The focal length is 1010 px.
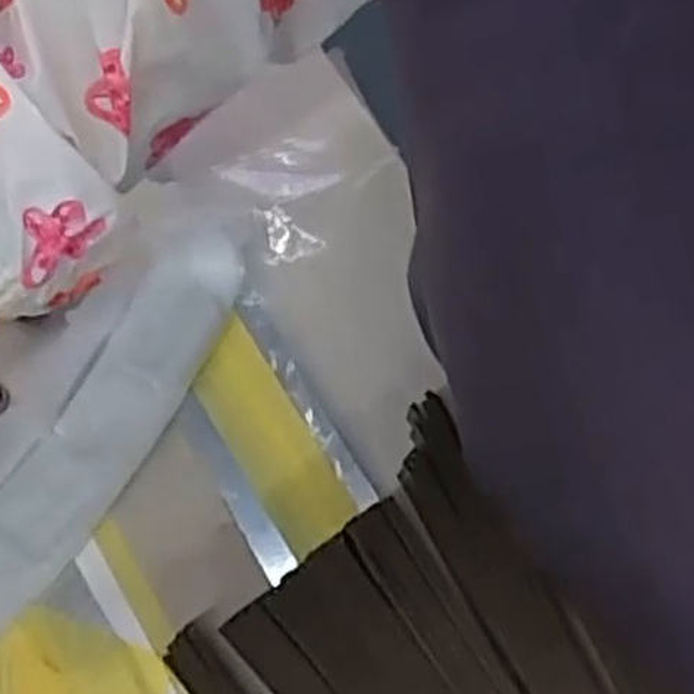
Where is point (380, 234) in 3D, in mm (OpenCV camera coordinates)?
(15, -51, 452)

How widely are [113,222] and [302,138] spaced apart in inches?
5.85

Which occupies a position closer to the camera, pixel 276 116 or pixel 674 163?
pixel 674 163

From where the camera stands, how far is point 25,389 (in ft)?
1.373

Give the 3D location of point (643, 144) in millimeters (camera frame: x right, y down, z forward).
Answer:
(65, -45, 222)

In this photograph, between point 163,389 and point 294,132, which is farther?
point 294,132

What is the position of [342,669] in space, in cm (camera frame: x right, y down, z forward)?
(-0.2, 11.8, 38.1)

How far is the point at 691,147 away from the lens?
21.4 centimetres

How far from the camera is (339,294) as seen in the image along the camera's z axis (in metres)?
0.444

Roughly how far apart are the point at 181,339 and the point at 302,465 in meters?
0.074

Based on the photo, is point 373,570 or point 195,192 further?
point 195,192

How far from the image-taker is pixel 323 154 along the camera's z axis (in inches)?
18.31

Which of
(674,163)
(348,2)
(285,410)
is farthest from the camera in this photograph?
(285,410)

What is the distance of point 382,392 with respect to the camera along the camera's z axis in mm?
440

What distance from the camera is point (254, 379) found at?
1.415ft

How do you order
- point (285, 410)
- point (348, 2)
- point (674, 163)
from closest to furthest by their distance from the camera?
point (674, 163) → point (348, 2) → point (285, 410)

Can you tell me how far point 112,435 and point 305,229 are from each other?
123 millimetres

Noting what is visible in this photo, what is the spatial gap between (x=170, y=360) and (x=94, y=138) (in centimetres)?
11.3

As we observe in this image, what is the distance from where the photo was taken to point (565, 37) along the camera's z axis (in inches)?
8.82

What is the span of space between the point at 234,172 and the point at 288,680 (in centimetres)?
21.5

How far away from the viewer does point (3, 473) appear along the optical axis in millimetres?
408

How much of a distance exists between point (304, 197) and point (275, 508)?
13.9 centimetres

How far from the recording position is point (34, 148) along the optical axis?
322mm
